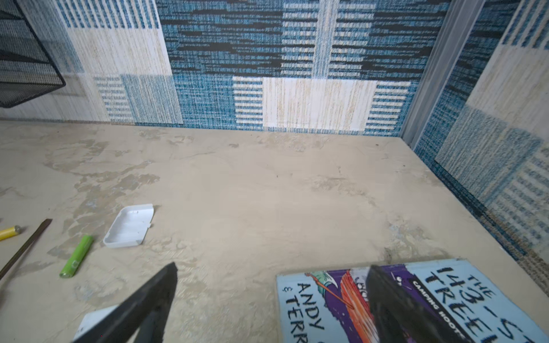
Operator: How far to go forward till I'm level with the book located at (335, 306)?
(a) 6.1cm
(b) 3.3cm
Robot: b
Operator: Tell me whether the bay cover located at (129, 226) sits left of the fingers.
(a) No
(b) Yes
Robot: b
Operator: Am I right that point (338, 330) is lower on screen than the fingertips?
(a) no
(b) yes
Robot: b
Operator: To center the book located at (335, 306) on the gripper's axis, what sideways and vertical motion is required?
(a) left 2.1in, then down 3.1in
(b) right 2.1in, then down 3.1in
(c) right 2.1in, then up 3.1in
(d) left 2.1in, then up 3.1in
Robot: b
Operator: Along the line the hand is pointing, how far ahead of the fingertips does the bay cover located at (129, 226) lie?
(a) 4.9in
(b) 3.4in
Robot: a
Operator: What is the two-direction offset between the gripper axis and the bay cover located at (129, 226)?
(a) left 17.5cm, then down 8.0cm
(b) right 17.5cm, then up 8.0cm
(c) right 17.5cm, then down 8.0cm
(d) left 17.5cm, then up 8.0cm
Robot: a
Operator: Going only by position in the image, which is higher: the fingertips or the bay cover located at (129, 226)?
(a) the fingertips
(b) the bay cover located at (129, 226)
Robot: b
